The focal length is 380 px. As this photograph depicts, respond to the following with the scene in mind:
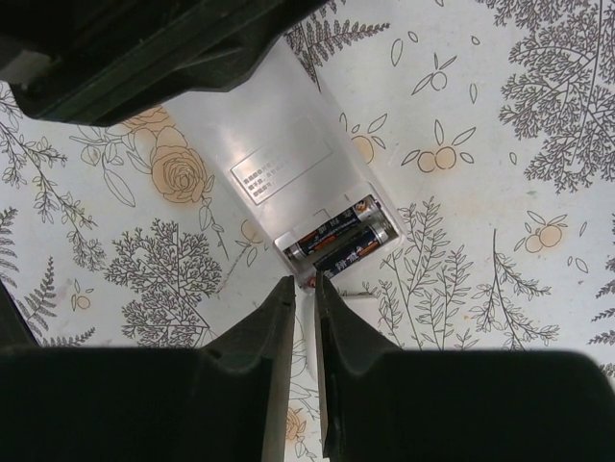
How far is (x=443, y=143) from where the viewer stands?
160 millimetres

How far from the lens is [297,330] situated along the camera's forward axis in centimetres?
19.4

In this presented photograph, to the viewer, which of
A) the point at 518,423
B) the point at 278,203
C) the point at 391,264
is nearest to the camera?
the point at 518,423

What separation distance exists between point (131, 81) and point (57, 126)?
0.448 feet

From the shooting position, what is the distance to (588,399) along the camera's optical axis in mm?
31

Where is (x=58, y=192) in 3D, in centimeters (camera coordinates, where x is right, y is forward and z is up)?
(-12.0, 17.9, 2.1)

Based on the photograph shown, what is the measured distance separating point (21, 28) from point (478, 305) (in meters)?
0.190

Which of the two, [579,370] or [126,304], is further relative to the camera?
[126,304]

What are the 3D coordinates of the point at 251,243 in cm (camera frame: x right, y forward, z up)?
(-2.7, 18.1, -0.4)

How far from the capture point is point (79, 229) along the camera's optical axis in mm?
184

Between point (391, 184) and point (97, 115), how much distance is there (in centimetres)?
12.3

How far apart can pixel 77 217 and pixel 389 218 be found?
0.488 ft

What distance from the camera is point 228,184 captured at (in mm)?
154

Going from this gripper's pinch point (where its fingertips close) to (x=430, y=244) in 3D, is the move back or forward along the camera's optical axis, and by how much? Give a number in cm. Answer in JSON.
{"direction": "forward", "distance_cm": 2.5}

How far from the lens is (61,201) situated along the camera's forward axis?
0.180 m

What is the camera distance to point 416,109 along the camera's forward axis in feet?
0.514

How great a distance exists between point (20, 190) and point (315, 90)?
150mm

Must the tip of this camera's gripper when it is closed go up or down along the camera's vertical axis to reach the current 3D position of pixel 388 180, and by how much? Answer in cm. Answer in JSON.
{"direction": "up", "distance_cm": 4.3}

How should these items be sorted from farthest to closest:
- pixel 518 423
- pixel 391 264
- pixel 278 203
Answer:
pixel 391 264, pixel 278 203, pixel 518 423

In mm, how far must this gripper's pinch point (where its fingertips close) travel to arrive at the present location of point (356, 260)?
27

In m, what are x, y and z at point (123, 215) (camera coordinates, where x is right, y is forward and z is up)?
(-0.089, 0.180, 0.010)

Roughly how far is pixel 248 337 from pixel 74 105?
5.7cm

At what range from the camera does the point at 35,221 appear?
185 mm

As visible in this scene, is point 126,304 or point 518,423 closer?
point 518,423

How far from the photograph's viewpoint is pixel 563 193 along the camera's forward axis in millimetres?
163

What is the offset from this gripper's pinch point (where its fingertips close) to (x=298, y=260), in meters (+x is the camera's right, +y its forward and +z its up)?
(-0.003, 0.017, 0.008)

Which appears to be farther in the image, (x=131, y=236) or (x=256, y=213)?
(x=131, y=236)
